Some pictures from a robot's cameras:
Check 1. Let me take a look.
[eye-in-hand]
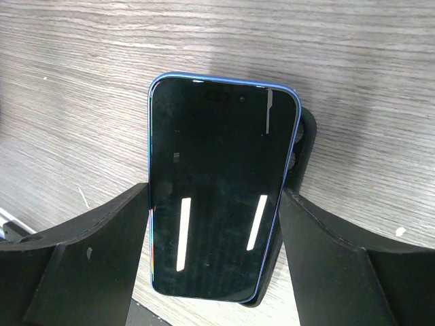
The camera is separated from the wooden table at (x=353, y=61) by 13 centimetres.
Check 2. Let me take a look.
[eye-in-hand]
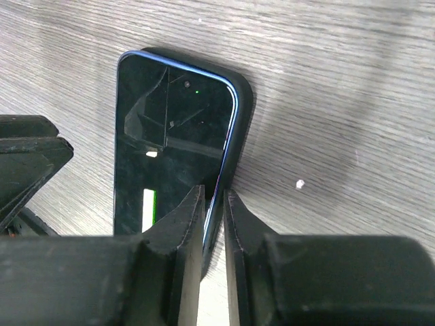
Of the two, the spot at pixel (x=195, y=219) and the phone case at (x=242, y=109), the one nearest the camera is the spot at pixel (x=195, y=219).
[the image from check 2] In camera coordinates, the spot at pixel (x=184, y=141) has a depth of 14 centimetres.
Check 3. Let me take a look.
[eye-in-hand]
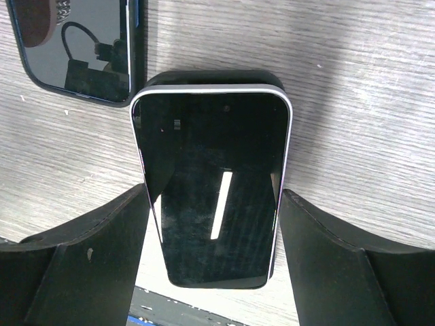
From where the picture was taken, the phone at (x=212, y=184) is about 13 centimetres away.
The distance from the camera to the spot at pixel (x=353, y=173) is 15 centimetres.
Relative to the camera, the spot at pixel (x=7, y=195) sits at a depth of 24 centimetres.
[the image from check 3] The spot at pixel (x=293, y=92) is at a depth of 13 centimetres.
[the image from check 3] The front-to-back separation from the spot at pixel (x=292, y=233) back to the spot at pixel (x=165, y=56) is 2 centimetres.
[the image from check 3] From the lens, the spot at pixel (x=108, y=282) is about 9 centimetres away.
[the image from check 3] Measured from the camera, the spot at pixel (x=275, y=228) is 15 centimetres away.
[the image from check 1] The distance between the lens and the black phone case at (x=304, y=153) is 14 centimetres.
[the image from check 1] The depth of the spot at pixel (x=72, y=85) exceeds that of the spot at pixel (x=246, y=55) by 8 centimetres.
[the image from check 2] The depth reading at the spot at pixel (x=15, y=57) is 24 centimetres.
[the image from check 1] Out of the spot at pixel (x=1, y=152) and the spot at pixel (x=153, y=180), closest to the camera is the spot at pixel (x=153, y=180).
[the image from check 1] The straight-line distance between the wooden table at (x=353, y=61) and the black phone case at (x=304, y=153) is 5 centimetres.
